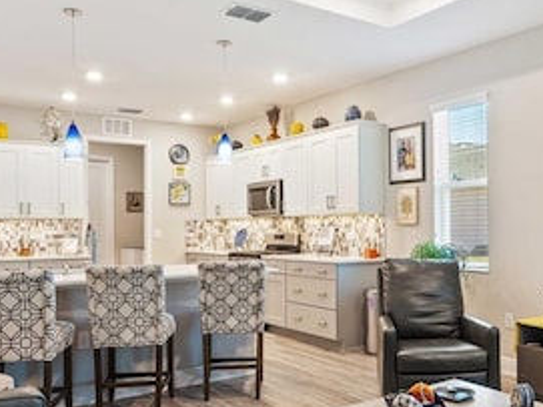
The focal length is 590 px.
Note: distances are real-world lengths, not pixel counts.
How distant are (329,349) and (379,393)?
1679 millimetres

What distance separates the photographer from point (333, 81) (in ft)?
21.0

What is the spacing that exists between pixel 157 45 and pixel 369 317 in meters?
3.16

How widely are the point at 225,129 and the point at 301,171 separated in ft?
8.21

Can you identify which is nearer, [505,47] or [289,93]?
[505,47]

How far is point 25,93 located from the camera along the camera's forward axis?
716 centimetres

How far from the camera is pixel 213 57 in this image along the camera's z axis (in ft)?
18.4

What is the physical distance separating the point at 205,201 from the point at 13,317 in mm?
5431

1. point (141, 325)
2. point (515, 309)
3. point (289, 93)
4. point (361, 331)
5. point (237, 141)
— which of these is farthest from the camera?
point (237, 141)

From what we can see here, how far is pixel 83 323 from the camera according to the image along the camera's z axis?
14.0 ft

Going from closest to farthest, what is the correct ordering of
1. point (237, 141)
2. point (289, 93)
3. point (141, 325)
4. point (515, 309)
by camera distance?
1. point (141, 325)
2. point (515, 309)
3. point (289, 93)
4. point (237, 141)

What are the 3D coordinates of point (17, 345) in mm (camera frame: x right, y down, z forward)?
(-1485, 848, 3638)

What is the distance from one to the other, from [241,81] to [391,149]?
70.7 inches

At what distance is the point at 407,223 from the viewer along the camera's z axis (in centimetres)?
570

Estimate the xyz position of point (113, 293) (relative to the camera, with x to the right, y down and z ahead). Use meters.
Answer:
(-0.99, 0.58, 3.86)

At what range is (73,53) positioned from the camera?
5614 millimetres

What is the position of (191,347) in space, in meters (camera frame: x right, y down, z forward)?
(-0.61, 1.14, 4.70)

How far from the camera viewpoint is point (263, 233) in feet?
26.2

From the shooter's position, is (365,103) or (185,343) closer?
(185,343)

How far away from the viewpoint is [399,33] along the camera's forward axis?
4.68 m

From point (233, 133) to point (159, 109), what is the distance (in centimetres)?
129

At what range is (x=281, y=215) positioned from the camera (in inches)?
283

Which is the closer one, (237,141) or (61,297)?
(61,297)
